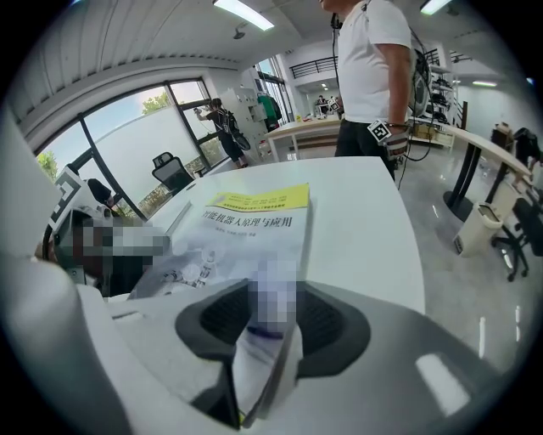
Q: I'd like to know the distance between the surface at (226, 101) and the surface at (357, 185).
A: roughly 338.6 centimetres
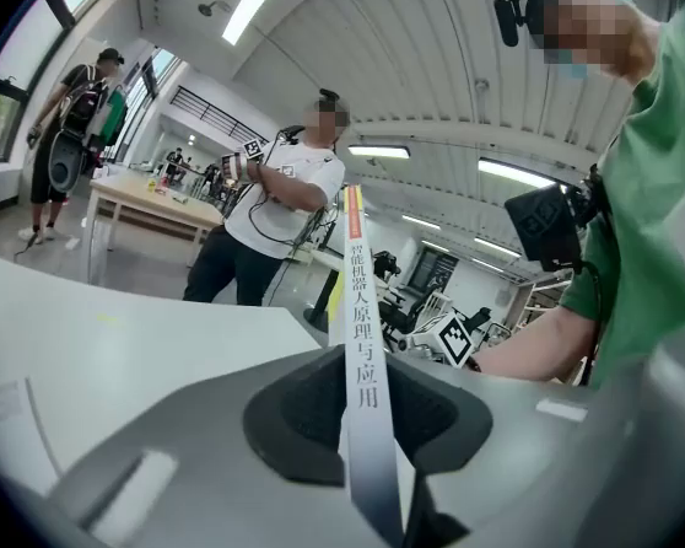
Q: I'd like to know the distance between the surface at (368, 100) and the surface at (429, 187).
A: roughly 232.8 centimetres
